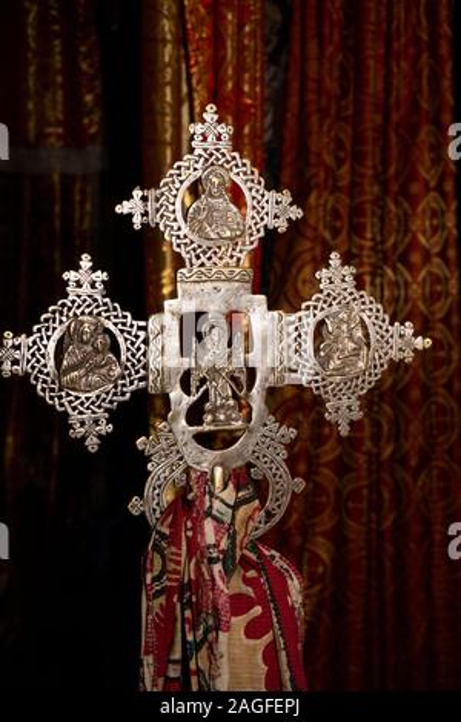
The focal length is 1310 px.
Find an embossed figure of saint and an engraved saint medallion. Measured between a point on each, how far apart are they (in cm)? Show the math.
Embossed figure of saint: pixel (218, 378), depth: about 125.1 cm
Engraved saint medallion: pixel (88, 357), depth: about 123.9 cm
Gap in the image plane: about 12.5 cm
Depth gap = 125.1 - 123.9 = 1.2 cm
Total distance = sqrt(gap in the image plane^2 + depth gap^2) = sqrt(12.5^2 + 1.2^2) = 12.6 cm
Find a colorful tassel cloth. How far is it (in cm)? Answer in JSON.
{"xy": [218, 598], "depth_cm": 121.4}
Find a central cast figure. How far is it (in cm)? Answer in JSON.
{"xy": [215, 209], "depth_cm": 124.3}
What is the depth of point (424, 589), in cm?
157.8
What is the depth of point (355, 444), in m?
1.565
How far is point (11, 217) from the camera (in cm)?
155.9
